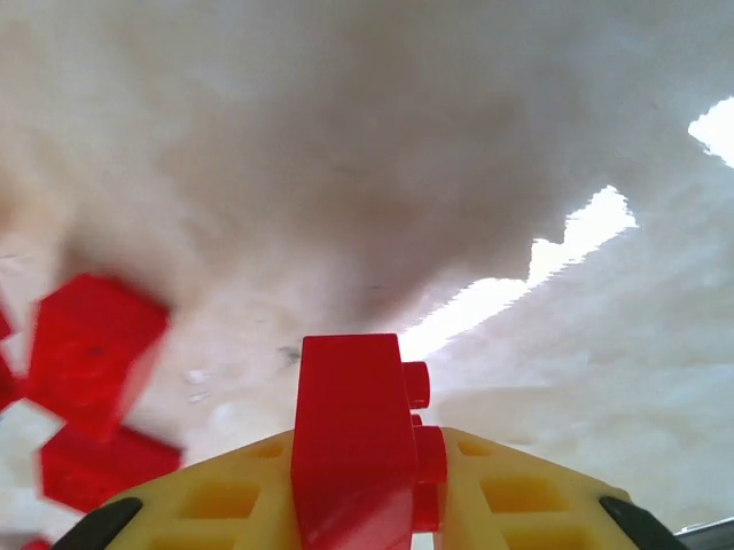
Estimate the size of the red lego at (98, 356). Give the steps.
Real size ≈ 3.8 cm
Edge pixels: (36, 320), (145, 383)
Size in pixels = √((145 − 36)² + (383 − 320)²) = 126 px
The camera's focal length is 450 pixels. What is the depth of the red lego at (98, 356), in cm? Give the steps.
Depth = focal length × real size ÷ size in pixels = 450 × 3.8 ÷ 126 = 13.6 cm
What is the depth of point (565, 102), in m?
0.09
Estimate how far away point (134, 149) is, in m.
0.12
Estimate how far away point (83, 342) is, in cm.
13.1
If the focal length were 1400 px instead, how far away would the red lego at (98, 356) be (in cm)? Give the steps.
Depth = focal length × real size ÷ size in pixels = 1400 × 3.8 ÷ 126 = 42.2 cm
